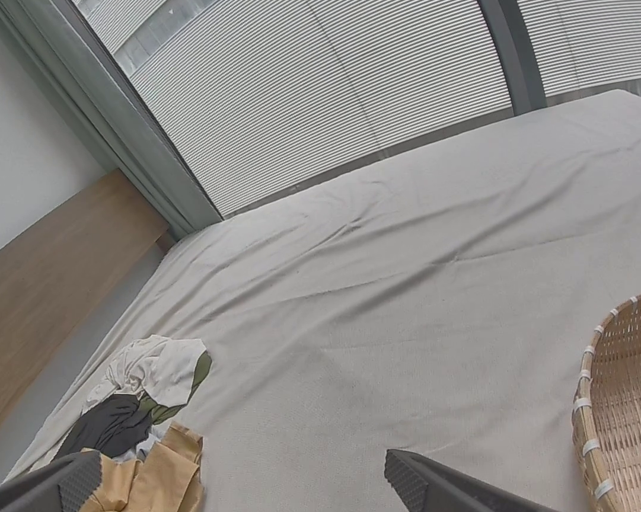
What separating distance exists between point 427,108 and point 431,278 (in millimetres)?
871

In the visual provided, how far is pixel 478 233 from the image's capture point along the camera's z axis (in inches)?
21.96

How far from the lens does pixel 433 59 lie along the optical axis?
1.03 m

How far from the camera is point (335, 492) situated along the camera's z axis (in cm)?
28.8

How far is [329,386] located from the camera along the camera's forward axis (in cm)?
41.7

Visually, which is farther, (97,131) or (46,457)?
(97,131)

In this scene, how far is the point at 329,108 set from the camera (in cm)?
116.8

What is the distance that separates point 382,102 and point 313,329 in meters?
0.96

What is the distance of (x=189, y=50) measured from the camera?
3.550 feet

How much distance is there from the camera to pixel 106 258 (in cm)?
104.3

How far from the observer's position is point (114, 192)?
3.871 feet

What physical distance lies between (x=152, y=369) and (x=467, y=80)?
1.36 m

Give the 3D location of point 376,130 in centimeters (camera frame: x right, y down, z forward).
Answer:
(22.8, -48.1, 118.8)

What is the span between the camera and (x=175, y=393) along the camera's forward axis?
51.3 centimetres

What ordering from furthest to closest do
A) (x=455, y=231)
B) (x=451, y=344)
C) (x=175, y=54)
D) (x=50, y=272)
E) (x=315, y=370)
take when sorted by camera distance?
(x=175, y=54)
(x=50, y=272)
(x=455, y=231)
(x=315, y=370)
(x=451, y=344)

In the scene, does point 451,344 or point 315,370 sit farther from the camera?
point 315,370

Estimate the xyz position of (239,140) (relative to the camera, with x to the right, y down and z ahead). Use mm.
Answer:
(-330, -508, 1271)

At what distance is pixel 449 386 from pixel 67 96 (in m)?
1.67

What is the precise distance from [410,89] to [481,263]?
865 mm

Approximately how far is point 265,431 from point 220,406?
113 mm

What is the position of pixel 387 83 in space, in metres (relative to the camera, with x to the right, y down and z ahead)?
(0.268, -0.632, 1.099)

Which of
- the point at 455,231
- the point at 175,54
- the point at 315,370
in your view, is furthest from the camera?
the point at 175,54

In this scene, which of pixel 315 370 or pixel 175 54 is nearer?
pixel 315 370
